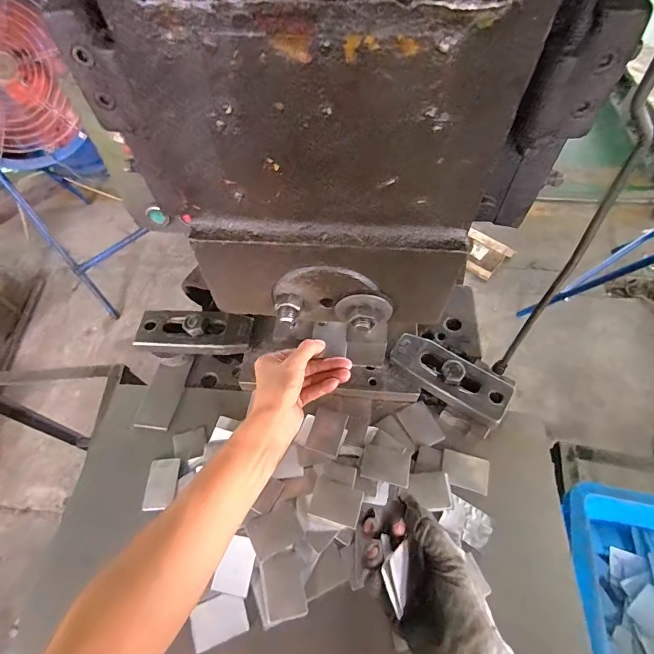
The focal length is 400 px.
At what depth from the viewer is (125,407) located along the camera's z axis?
46.6 centimetres

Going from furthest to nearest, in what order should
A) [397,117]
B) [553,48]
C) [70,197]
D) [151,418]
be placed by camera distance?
[70,197]
[151,418]
[553,48]
[397,117]

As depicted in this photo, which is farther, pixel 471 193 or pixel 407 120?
pixel 471 193

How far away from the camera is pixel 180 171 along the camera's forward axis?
21.2 cm

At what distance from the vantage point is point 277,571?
364 mm

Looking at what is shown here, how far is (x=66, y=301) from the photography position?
1.693 m

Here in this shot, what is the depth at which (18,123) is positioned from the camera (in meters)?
1.062

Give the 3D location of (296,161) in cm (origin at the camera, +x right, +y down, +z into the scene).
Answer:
(-1.5, -8.1, 19.7)

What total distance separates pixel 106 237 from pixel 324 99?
2050mm

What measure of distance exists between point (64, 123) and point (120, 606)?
4.185 ft

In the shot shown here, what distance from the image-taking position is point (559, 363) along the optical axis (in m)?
1.437

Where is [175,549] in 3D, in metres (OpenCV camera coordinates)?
(-0.102, 0.150, 0.268)

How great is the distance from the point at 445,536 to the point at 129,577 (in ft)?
0.711

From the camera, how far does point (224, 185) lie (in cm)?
21.4

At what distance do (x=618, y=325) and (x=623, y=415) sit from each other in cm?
34.2

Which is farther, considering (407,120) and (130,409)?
(130,409)

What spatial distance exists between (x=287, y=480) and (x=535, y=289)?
1.428m

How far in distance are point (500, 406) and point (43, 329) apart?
5.731ft

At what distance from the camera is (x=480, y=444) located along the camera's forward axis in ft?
1.453

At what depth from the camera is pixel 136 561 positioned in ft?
0.852

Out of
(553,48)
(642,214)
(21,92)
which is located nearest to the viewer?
(553,48)

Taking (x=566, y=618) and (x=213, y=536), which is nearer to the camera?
(x=213, y=536)

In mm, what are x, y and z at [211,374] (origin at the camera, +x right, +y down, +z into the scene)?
(-141, 58, 487)
